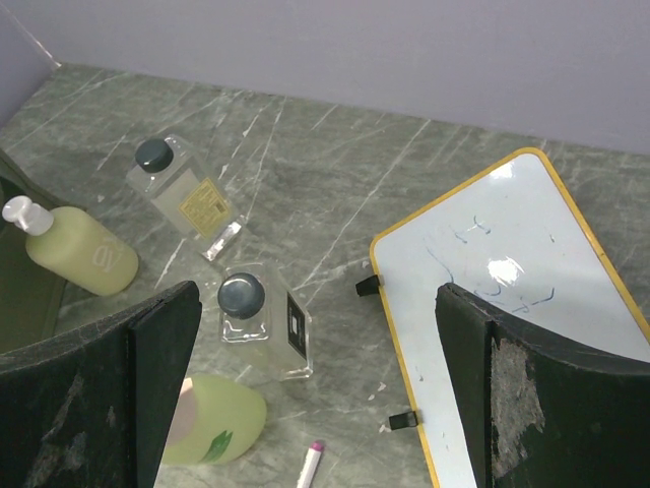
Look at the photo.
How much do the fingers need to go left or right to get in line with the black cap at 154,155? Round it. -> left by 0.18 m
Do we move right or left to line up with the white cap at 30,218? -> left
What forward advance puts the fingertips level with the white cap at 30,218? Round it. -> 0.20 m
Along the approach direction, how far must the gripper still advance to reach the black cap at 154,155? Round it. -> 0.24 m
